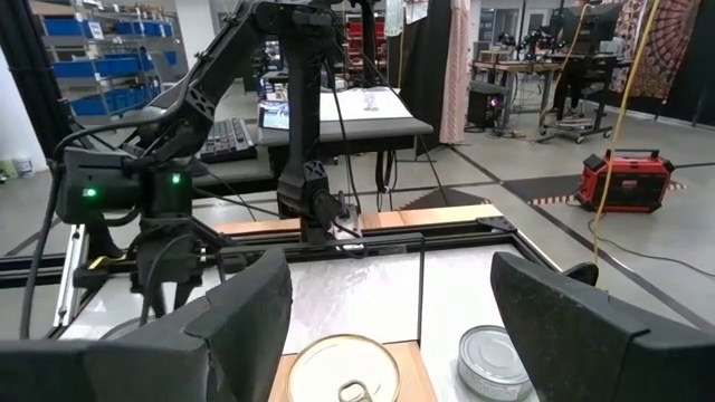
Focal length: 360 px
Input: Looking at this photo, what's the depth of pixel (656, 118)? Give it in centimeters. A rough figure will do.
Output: 505
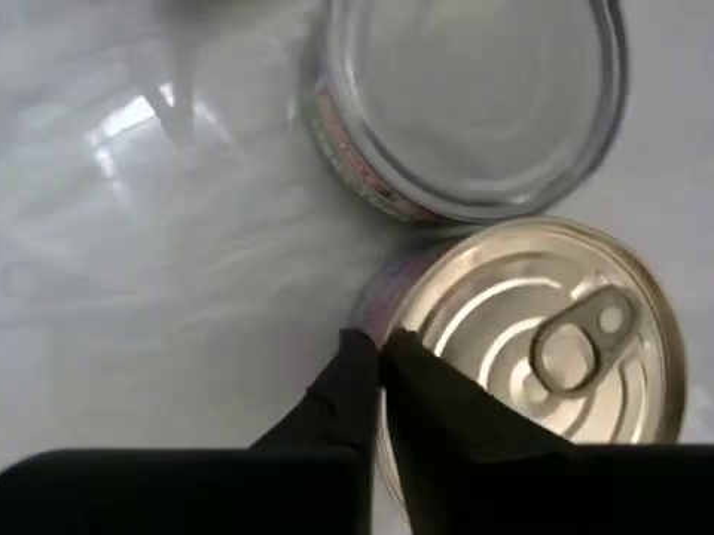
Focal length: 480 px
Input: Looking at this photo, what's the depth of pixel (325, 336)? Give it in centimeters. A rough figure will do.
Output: 15
